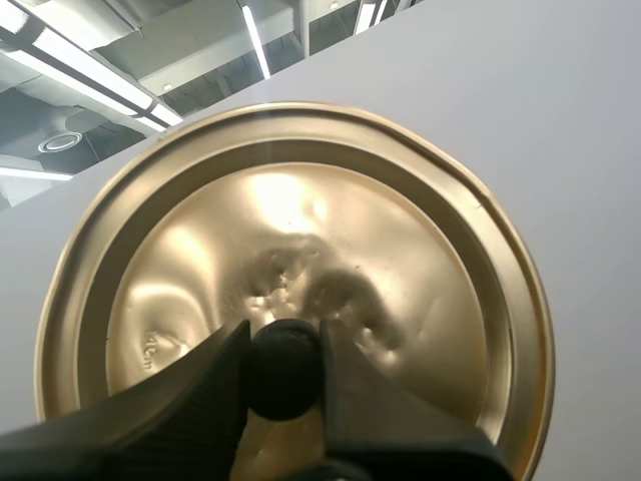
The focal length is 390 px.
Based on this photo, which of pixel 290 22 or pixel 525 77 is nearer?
pixel 525 77

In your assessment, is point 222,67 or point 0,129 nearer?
point 0,129

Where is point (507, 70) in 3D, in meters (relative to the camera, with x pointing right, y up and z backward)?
(0.189, 0.177, -0.406)

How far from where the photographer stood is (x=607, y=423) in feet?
1.065

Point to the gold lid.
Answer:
[301,221]

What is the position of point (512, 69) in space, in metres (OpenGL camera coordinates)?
(0.194, 0.178, -0.405)

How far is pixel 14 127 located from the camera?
4.161 feet

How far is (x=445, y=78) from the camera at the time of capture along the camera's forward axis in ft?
1.340

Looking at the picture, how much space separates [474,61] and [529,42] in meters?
0.064

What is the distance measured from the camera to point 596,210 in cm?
36.5

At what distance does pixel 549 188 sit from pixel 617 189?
0.062 metres

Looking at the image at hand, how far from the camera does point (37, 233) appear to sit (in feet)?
1.255

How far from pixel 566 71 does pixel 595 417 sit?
334 mm

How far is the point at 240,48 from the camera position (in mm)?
1523

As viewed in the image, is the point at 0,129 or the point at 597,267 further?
the point at 0,129

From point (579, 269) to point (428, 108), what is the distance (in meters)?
0.212

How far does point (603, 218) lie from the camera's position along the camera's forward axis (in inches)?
14.28

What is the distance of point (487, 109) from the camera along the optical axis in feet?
1.301
